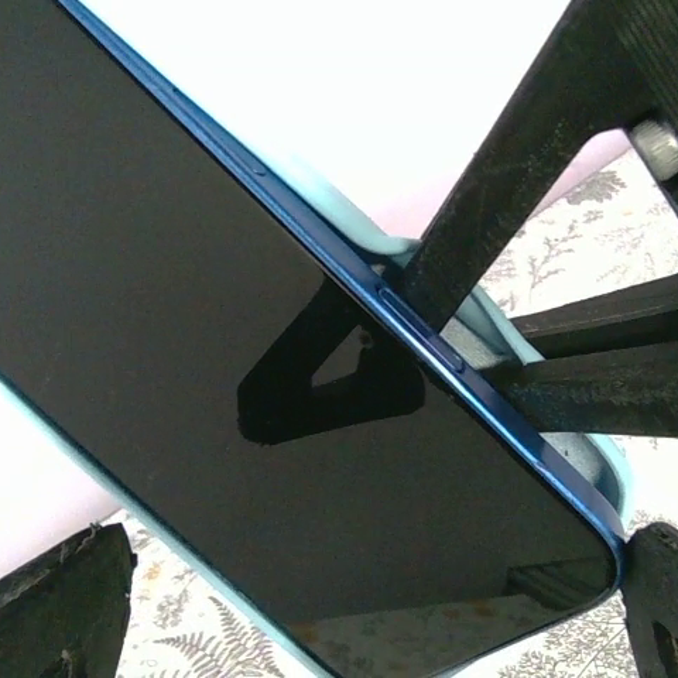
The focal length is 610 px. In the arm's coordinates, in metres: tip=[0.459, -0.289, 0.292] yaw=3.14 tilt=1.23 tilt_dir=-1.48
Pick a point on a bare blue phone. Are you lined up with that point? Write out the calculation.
Bare blue phone: pixel (204, 338)
Where the gripper would land if lowered vertically: (410, 616)
Error right in the picture ≈ -0.022 m
Error up in the picture ≈ 0.029 m
Picture right, in the arm's axes = (cos(yaw), sin(yaw)) = (cos(3.14), sin(3.14)) = (-1.000, 0.002)
Picture up, in the arm's axes = (-sin(yaw), cos(yaw)) = (-0.002, -1.000)
Move = error right * picture right + error up * picture up = -0.022 * (-1.000, 0.002) + 0.029 * (-0.002, -1.000) = (0.022, -0.029) m
New position = tip + move = (0.459, -0.289) + (0.022, -0.029) = (0.481, -0.318) m
Distance to move = sqrt(0.022^2 + (-0.029)^2) = 0.036 m
Lined up (within 0.02 m)? 0.036 >= 0.02, so no
